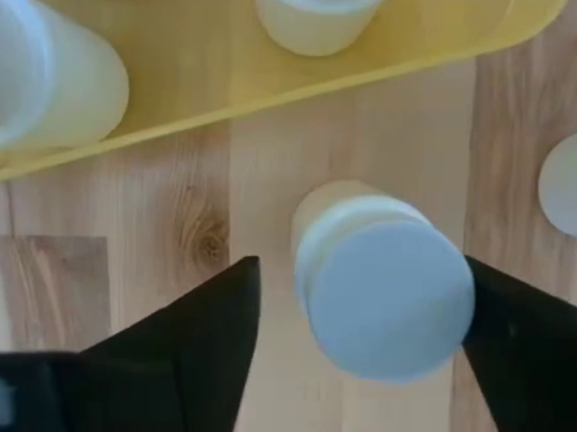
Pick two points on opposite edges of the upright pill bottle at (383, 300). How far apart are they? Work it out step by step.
Actual span ≈ 4.2 cm
Endpoints: (383, 192), (383, 380)
Span in the image = 380 - 192 = 188 px
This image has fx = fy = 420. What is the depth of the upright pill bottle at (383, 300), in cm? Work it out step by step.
Distance = focal length · actual span / span in the image = 420 · 4.2 / 188 = 9.4 cm
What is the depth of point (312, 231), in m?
0.102
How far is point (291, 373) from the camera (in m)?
0.163
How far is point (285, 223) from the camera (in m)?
0.155
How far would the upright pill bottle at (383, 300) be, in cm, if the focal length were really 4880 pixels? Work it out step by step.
Distance = focal length · actual span / span in the image = 4880 · 4.2 / 188 = 109.0 cm
